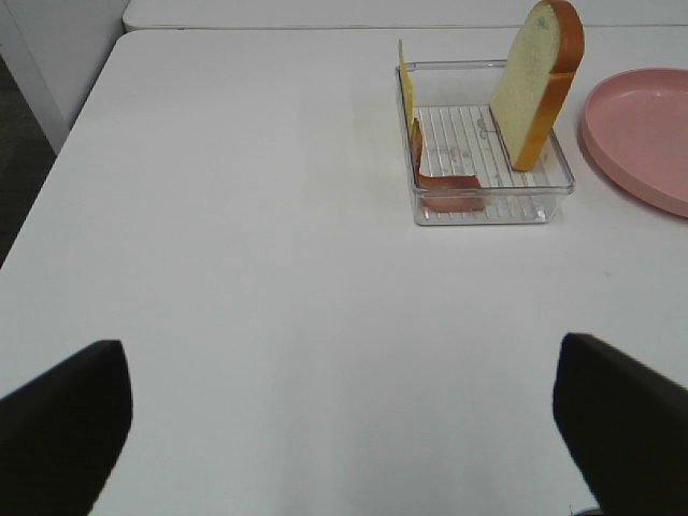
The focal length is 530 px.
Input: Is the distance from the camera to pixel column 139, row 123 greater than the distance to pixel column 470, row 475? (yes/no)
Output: Yes.
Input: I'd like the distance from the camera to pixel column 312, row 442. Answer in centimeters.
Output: Approx. 35 cm.
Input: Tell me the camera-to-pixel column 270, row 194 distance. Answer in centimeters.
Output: Approx. 49 cm.
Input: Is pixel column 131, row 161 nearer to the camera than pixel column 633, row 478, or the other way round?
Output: Pixel column 633, row 478.
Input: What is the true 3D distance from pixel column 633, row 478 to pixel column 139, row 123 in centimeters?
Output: Approx. 56 cm.
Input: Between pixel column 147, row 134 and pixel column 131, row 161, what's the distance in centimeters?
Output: Approx. 4 cm.
